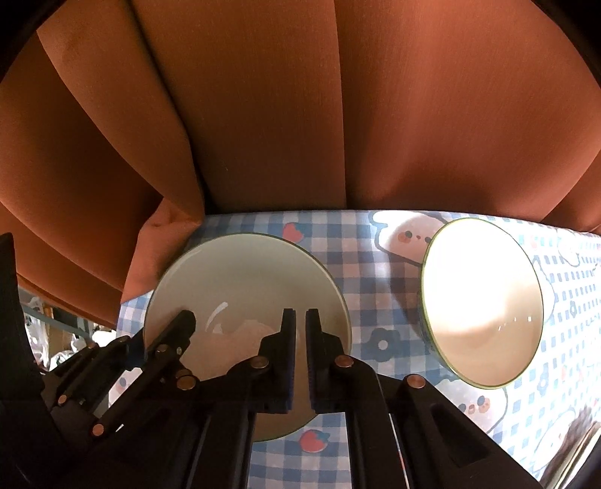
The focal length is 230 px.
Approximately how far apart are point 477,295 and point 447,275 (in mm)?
42

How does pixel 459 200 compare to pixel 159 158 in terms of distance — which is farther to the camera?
pixel 459 200

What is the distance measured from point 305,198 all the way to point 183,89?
152 mm

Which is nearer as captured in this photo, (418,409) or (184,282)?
(418,409)

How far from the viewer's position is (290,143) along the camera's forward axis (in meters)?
0.153

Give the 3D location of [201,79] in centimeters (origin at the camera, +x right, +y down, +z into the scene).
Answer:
(-5.3, -9.9, 9.1)

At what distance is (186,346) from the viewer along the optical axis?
12.3 centimetres

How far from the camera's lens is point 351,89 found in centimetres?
11.7

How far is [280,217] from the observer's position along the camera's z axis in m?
0.239

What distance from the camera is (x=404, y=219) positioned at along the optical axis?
8.96 inches

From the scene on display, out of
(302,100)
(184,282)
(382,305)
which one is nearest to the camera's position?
(302,100)

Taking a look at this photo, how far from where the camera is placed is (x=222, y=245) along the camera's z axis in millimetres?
140

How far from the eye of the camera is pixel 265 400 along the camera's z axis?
0.062 m

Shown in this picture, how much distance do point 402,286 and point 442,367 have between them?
0.284ft

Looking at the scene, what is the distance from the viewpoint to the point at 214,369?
137 mm

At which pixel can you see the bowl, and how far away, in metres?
(485, 312), 0.150 metres

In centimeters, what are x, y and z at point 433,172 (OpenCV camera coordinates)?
(12.9, -8.2, 18.5)

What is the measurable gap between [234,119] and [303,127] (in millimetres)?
47
